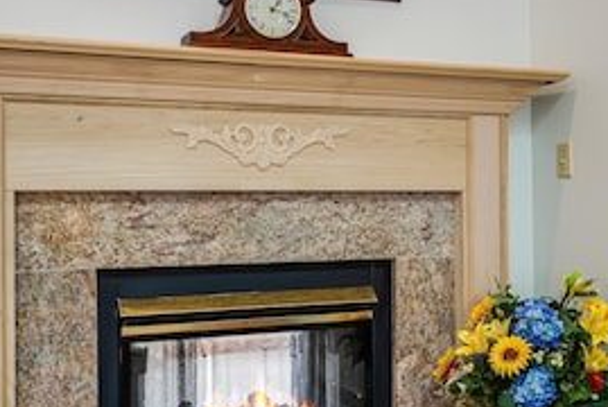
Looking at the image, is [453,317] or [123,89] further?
[453,317]

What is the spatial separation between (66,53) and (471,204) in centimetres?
139

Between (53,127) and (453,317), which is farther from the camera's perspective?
(453,317)

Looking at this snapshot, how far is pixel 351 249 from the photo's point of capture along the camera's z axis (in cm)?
281

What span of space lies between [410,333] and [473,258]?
0.34 meters

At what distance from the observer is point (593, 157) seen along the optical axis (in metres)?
2.82

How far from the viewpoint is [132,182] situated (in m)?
2.51

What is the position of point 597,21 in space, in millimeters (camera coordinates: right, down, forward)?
(967, -597, 2800)

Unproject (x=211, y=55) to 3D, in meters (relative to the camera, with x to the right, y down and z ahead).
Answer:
(-0.26, -0.42, 2.47)

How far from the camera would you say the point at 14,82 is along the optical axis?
2.39m

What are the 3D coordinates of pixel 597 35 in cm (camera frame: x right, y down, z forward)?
(97, -55, 280)

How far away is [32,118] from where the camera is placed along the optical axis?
243 cm

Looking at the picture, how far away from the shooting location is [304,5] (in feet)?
8.83

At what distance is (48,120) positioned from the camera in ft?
8.02

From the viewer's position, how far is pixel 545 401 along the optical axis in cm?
247

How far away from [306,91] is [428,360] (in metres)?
0.98

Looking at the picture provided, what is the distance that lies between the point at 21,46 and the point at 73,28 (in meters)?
0.32

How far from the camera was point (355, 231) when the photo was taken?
2.82 m

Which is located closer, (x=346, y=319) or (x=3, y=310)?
(x=3, y=310)

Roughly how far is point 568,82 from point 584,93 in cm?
10

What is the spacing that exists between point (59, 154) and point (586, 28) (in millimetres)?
1726
